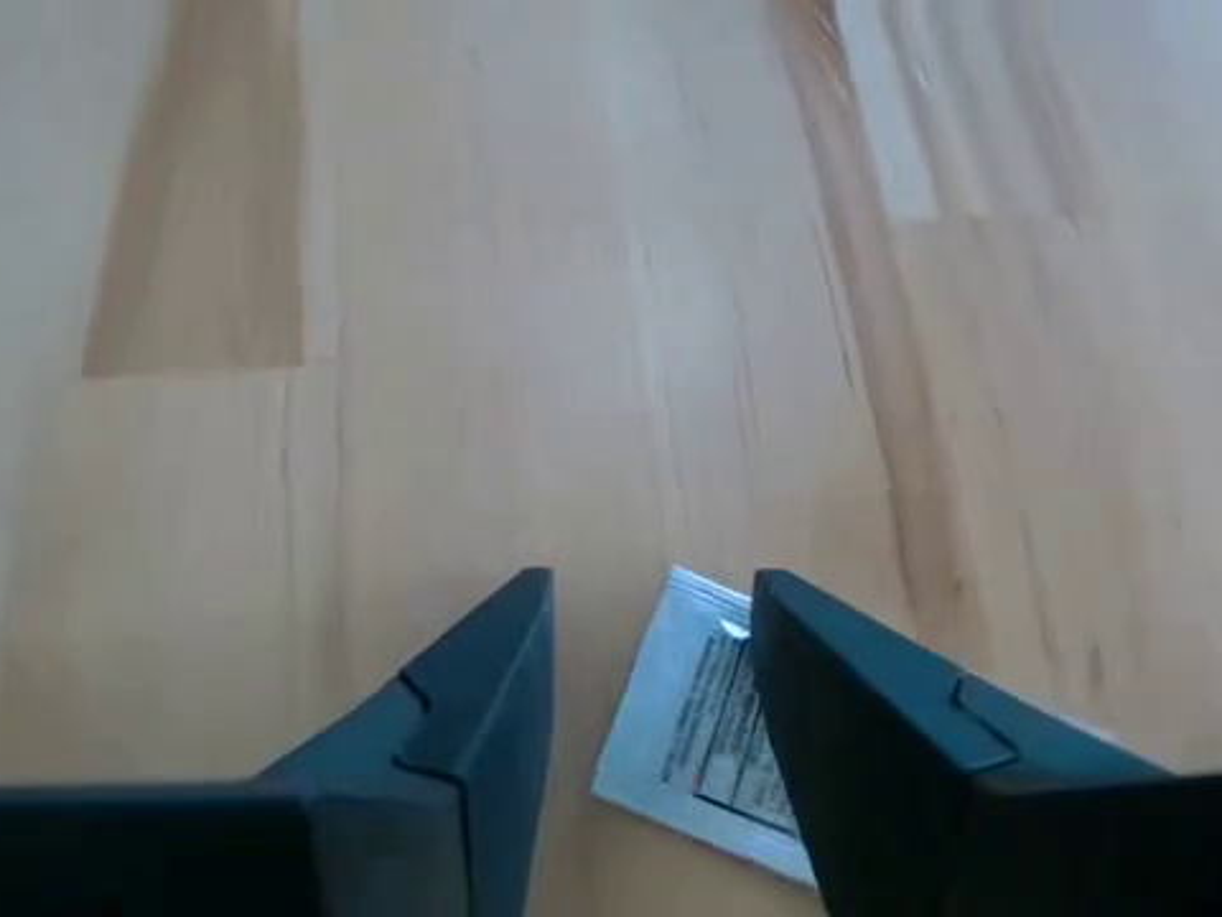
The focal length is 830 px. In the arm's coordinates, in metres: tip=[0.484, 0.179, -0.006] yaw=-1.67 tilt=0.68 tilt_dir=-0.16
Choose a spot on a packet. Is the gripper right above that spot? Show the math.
Packet: pixel (703, 727)
Where the gripper would land: (657, 600)
Gap right in the image ~ 0.006 m
Gap up in the image ~ -0.016 m
Image right, in the arm's axes = (cos(yaw), sin(yaw)) = (cos(-1.67), sin(-1.67)) = (-0.099, -0.995)
Image up, in the arm's axes = (-sin(yaw), cos(yaw)) = (0.995, -0.099)
Move = gap right * image right + gap up * image up = 0.006 * (-0.099, -0.995) + (-0.016) * (0.995, -0.099) = (-0.017, -0.004) m
New position = tip + move = (0.484, 0.179) + (-0.017, -0.004) = (0.467, 0.175) m
Distance to move = sqrt((-0.017)**2 + (-0.004)**2) = 0.017 m
Lined up (within 0.02 m)? 0.017 < 0.02, so yes
